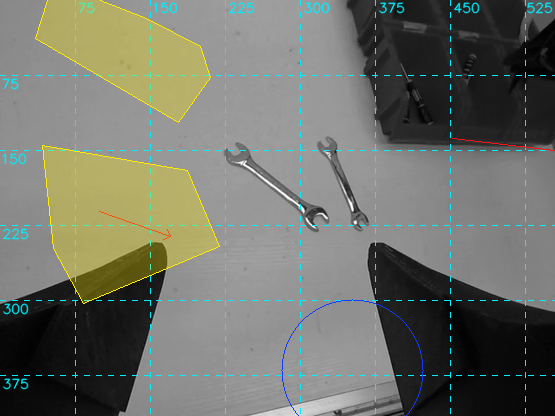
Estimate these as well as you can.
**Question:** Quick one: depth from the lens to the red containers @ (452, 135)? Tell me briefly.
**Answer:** About 553 millimetres from the camera.

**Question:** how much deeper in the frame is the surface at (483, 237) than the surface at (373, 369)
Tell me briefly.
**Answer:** By about 122 millimetres.

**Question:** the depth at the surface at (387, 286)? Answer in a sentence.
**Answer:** I'd estimate 126 millimetres.

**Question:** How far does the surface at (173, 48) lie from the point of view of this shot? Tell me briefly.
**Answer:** Roughly 489 millimetres.

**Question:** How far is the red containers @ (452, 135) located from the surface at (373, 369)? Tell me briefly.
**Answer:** Roughly 386 millimetres.

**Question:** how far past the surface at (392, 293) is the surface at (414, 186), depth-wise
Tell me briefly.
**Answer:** Roughly 420 millimetres.

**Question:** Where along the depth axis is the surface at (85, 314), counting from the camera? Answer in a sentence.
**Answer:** The surface at (85, 314) sits about 89 millimetres away.

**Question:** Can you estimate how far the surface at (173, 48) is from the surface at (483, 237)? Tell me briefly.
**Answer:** Approximately 566 millimetres.

